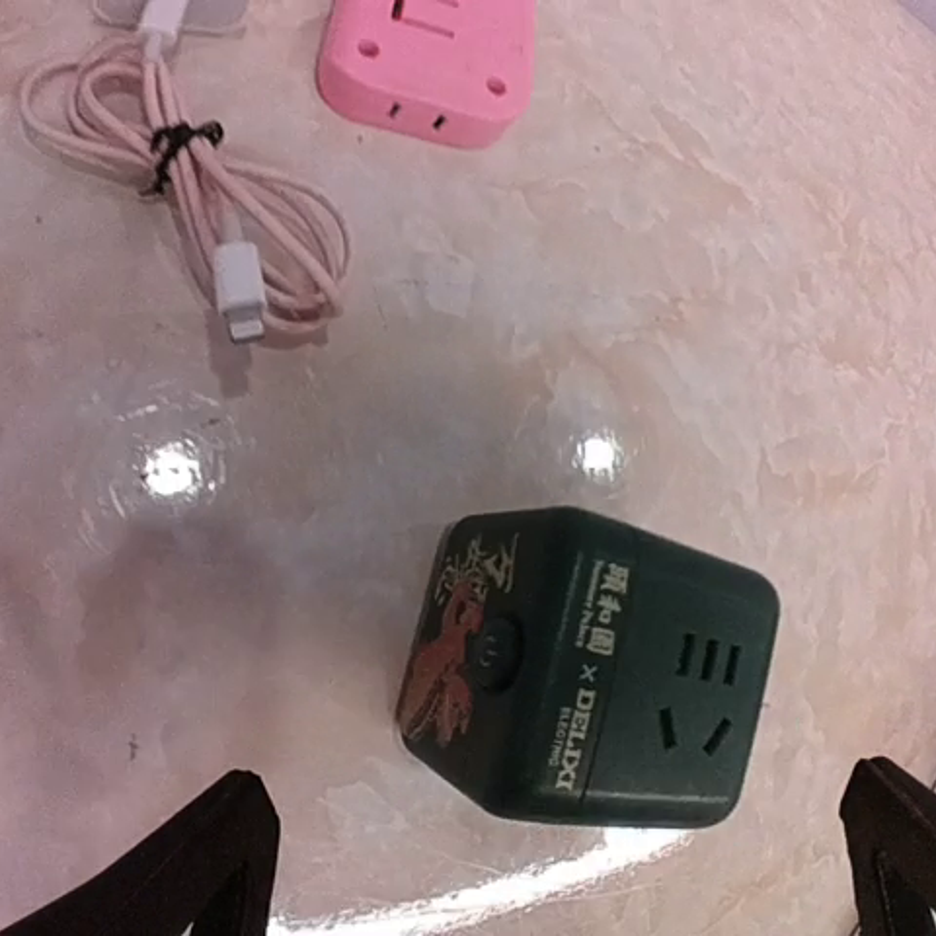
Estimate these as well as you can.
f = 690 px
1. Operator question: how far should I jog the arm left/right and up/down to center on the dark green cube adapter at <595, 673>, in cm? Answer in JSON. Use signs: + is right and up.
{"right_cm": 0.7, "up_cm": 0.7}
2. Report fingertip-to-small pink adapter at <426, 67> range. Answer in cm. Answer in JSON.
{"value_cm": 16.8}
